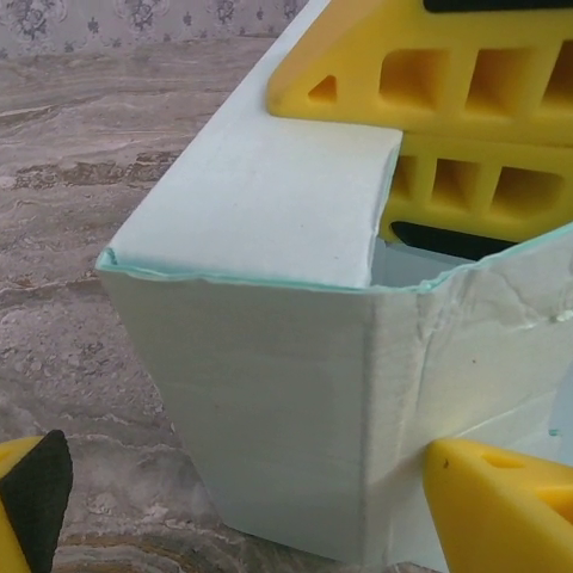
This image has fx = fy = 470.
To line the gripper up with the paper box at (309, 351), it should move 0.3 in to the right and 1.4 in up.
